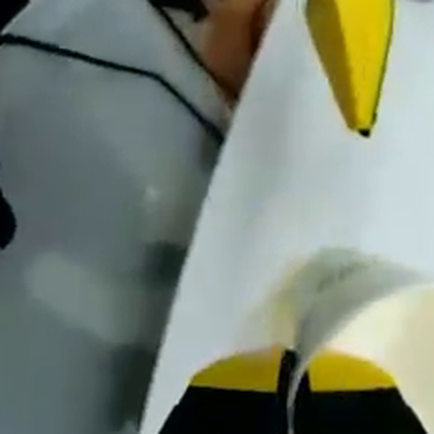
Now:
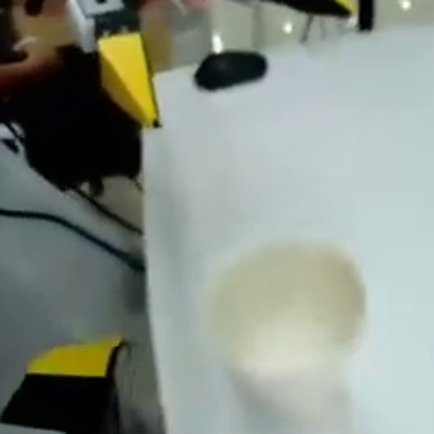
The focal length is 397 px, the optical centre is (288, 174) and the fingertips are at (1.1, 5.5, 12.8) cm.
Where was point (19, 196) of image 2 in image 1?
[124, 47]
